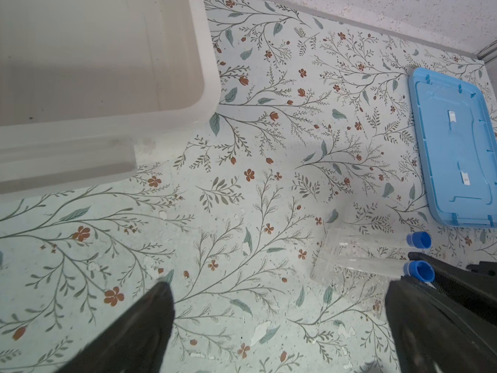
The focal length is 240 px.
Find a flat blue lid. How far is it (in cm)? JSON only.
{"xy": [460, 151], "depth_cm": 55.4}
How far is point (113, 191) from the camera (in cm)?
30.1
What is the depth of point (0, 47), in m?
0.300
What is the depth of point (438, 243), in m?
0.463
